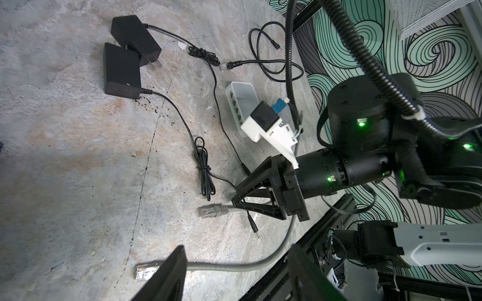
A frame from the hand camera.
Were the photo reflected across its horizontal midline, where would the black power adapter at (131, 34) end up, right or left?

Left.

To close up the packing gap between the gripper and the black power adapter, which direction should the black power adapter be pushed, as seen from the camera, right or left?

Right.

